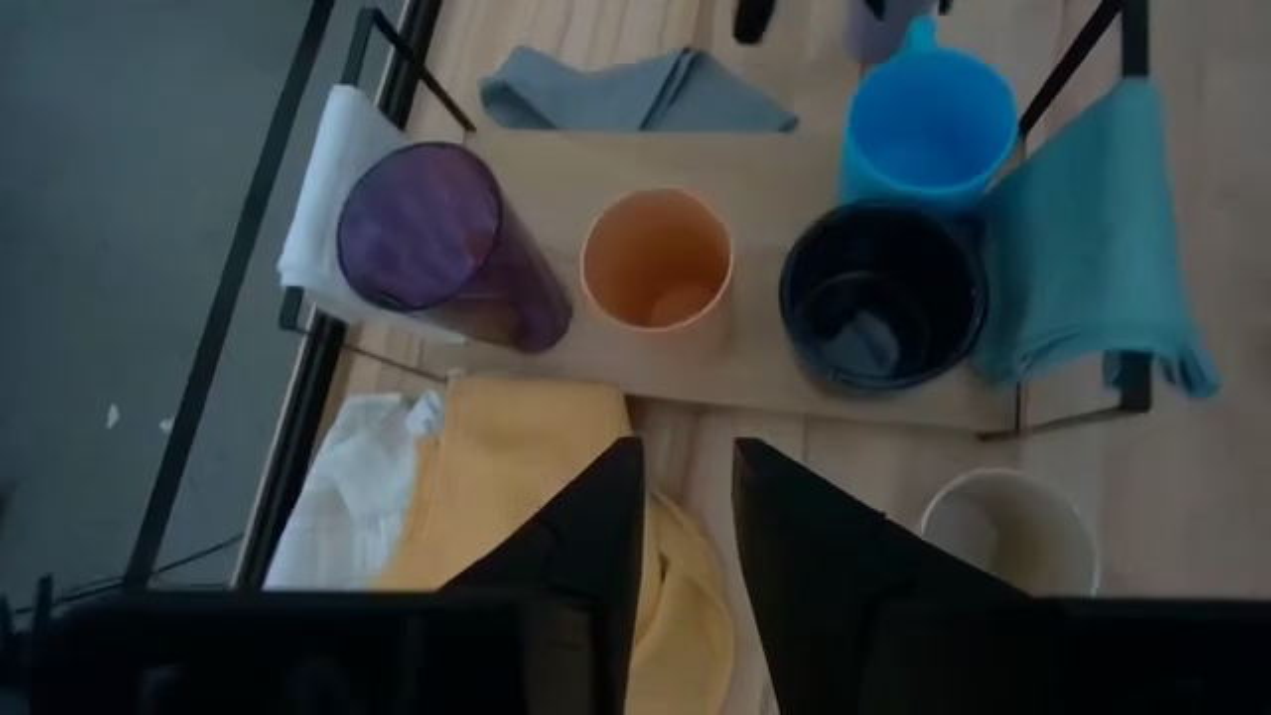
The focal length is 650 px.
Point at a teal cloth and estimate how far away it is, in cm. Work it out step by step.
Pixel: (672, 92)
Edges: (479, 88), (759, 91)
Apparent span = √((759 − 479)² + (91 − 88)²) = 280 px
Actual span ≈ 22.9 cm
Depth = focal length × actual span / apparent span = 650 × 22.9 / 280 = 53.2 cm
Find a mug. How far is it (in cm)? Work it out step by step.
Pixel: (934, 122)
Edges: (880, 197), (976, 61)
Apparent span = √((976 − 880)² + (197 − 61)²) = 166 px
Actual span ≈ 9.1 cm
Depth = focal length × actual span / apparent span = 650 × 9.1 / 166 = 35.6 cm
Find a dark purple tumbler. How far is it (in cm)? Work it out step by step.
Pixel: (443, 265)
Edges: (347, 203), (549, 268)
Apparent span = √((549 − 347)² + (268 − 203)²) = 212 px
Actual span ≈ 11.5 cm
Depth = focal length × actual span / apparent span = 650 × 11.5 / 212 = 35.3 cm
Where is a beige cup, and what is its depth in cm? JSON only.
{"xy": [1003, 523], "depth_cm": 38.8}
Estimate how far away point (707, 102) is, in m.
0.513
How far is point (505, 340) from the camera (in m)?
0.392
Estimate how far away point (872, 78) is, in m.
0.352
